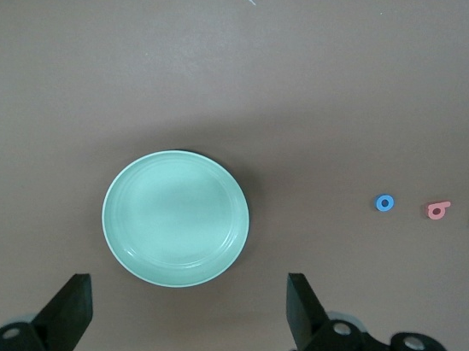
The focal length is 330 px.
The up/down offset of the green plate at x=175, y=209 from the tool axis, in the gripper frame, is 41 mm down.
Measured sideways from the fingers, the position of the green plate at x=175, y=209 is 40 mm left.
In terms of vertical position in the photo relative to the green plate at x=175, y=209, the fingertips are further down.
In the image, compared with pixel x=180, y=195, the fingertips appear lower.
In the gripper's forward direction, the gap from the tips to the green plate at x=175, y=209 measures 302 mm.
